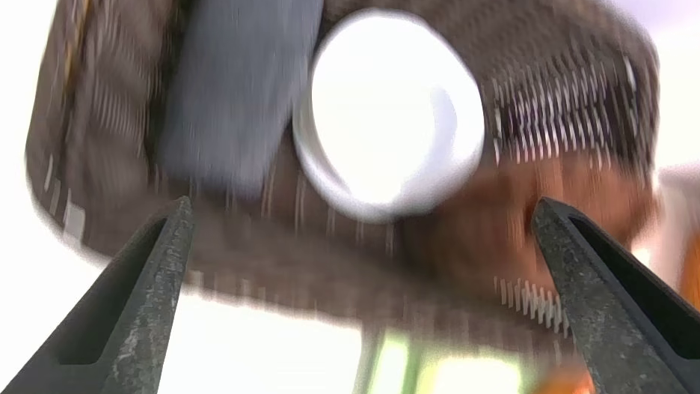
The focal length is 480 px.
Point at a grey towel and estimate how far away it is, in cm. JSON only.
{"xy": [240, 79], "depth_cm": 21.6}
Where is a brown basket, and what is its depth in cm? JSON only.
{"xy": [546, 45], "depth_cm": 29.0}
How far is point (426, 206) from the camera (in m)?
0.277
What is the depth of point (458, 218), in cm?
24.4
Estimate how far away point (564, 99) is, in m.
0.310
